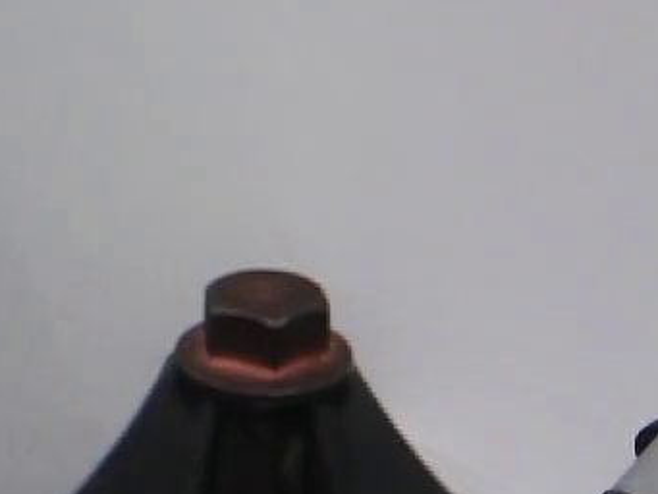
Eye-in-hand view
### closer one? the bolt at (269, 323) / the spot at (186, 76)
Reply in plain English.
The bolt at (269, 323) and the spot at (186, 76) differ in depth, and the closer of them is the bolt at (269, 323).

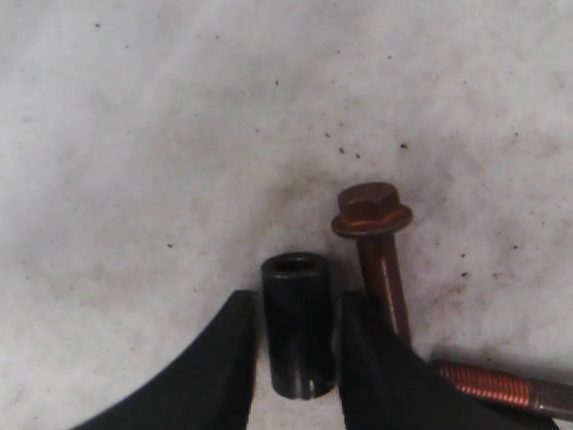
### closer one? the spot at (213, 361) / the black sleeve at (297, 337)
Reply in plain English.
The spot at (213, 361) and the black sleeve at (297, 337) differ in depth, and the closer of them is the spot at (213, 361).

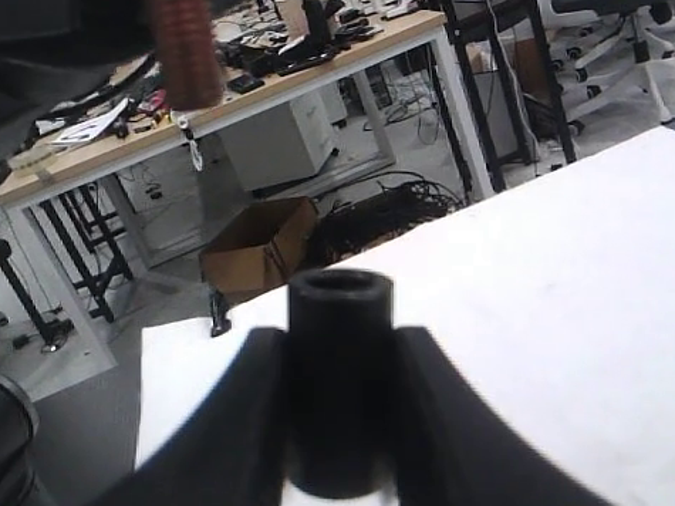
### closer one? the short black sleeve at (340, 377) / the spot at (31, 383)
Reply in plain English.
The short black sleeve at (340, 377) and the spot at (31, 383) differ in depth, and the closer of them is the short black sleeve at (340, 377).

